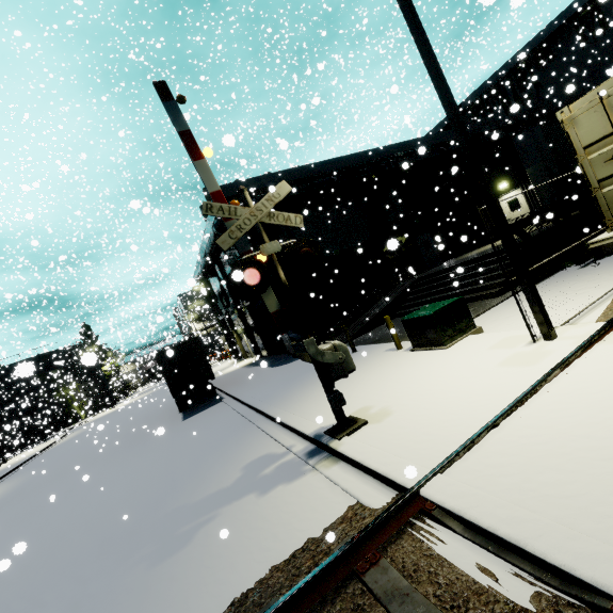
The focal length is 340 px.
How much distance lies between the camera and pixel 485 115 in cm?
3516

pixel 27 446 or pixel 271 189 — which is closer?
pixel 271 189

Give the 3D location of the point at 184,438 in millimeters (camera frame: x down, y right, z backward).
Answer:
(5071, -4659, -13133)

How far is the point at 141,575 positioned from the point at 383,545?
160 inches

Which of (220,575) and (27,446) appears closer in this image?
(220,575)

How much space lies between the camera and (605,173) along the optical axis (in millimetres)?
6604

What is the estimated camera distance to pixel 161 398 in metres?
35.6

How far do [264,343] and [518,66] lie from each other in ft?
112

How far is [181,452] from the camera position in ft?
37.3

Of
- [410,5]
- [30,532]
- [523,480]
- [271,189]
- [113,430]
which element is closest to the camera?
[523,480]

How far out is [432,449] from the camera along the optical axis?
15.7 ft

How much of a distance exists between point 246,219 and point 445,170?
25105mm

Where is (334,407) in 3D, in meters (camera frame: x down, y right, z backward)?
(1.91, 0.53, -6.46)

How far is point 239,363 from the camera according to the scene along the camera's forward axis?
3372 cm

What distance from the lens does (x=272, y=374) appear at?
1754 centimetres

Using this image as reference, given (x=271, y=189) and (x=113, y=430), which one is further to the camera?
(x=113, y=430)

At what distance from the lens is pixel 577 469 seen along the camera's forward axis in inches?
132

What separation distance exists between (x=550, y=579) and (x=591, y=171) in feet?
24.2

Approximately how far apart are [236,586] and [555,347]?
255 inches

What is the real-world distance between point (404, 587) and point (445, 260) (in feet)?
81.0

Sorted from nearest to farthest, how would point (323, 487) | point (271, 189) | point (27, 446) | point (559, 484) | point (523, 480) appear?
1. point (559, 484)
2. point (523, 480)
3. point (323, 487)
4. point (271, 189)
5. point (27, 446)

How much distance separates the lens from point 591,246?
6.86m

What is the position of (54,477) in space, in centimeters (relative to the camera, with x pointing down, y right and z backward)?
(845, -1246, -1701)
